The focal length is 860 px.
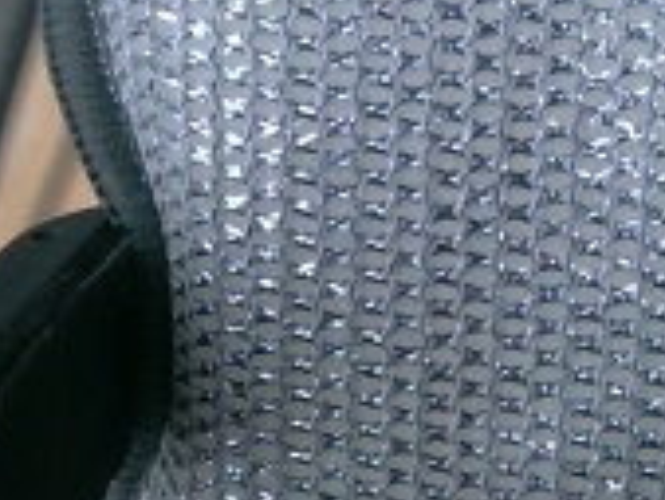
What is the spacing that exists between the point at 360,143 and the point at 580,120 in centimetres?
2.1

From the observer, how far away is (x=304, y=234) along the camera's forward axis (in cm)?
8.1

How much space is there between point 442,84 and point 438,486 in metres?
0.04

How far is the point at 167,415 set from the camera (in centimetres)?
8.9

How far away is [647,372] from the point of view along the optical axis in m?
0.08

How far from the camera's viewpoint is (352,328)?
3.22 inches

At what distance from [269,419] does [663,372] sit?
38 mm

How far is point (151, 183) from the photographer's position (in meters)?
0.08

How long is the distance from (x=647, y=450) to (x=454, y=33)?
4.4 centimetres

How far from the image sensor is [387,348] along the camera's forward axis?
82 millimetres

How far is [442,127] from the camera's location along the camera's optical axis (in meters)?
0.08

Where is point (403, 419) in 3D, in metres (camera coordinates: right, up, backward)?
(0.007, -0.016, -0.083)

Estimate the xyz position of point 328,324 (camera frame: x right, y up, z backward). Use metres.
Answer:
(0.000, -0.007, -0.082)

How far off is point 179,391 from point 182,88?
3.0 centimetres

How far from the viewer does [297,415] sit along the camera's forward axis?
0.08m

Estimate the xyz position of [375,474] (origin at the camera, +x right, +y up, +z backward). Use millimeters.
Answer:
(4, -22, -84)

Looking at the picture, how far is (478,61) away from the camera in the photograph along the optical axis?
76 mm
